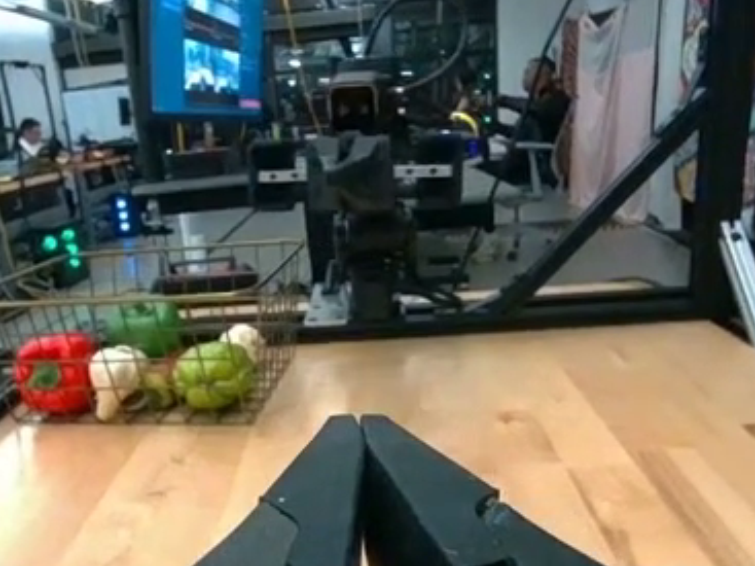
Which way does the red pepper at [52, 373] slide in the picture if it's pulled away from the green fruit at [217, 367], left or right?
left
Suppose the red pepper at [52, 373] is to be moved into the green fruit at [217, 367]'s column of the photo. Is the needed shift toward the right?
yes
